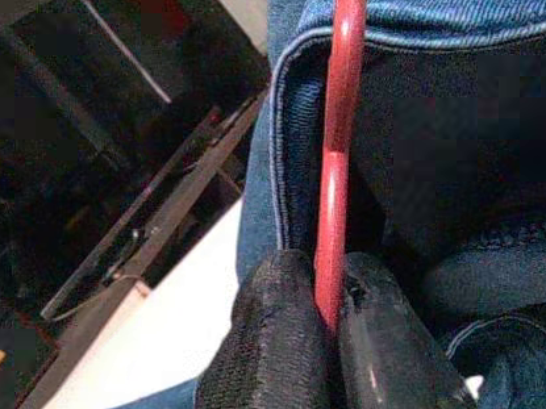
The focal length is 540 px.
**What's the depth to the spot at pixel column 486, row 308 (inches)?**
6.3

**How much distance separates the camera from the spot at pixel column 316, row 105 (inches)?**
3.8

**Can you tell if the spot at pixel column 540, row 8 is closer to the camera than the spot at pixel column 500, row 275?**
yes

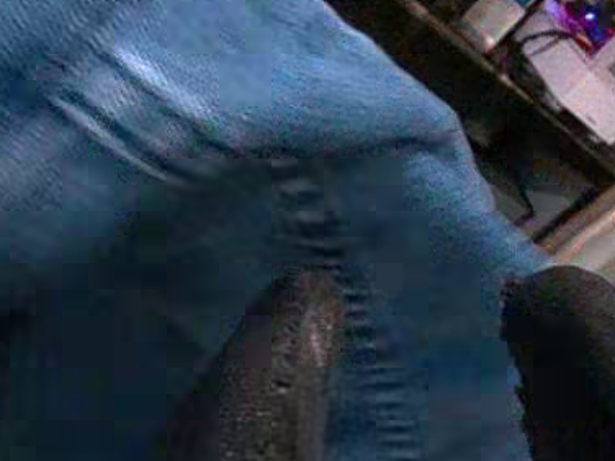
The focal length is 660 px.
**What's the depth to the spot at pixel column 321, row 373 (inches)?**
3.1

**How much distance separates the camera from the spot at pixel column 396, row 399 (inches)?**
5.6

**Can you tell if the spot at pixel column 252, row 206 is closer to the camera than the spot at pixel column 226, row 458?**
no

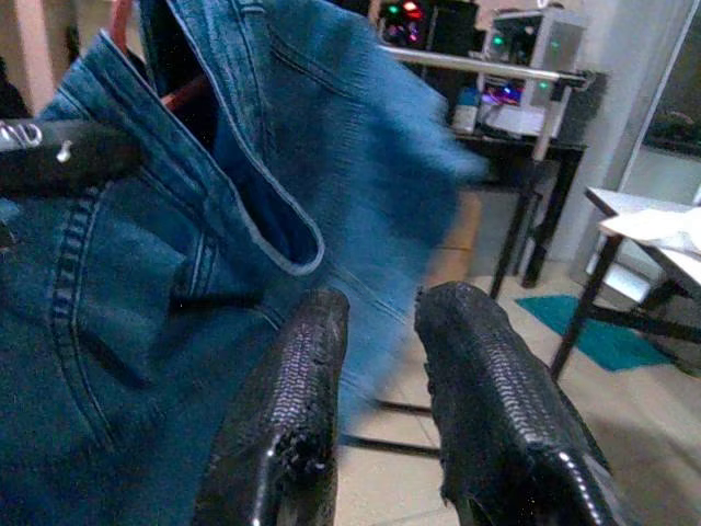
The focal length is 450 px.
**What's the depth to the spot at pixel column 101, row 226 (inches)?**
7.5

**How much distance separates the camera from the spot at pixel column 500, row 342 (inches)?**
2.8

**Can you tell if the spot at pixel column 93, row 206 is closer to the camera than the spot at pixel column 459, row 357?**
no

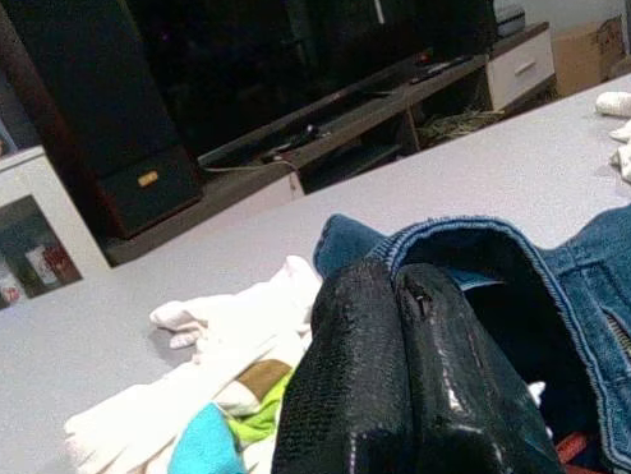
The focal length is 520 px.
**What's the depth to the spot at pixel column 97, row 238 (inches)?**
51.2

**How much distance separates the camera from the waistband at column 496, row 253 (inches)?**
4.2

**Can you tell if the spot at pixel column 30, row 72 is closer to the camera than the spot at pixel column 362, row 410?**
no

